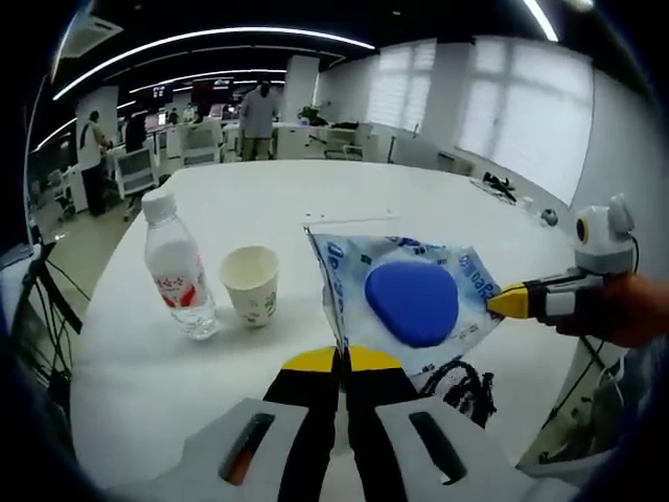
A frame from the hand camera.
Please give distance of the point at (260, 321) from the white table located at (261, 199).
15.9 in
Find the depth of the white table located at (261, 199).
22.2 in
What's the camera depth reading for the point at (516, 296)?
6.2 in
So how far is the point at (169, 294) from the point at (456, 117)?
131.1 in
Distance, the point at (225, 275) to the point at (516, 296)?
11.7 in
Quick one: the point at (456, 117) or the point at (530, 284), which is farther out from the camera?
the point at (456, 117)
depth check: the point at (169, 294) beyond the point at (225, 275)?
no
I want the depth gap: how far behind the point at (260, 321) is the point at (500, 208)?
27.1 in
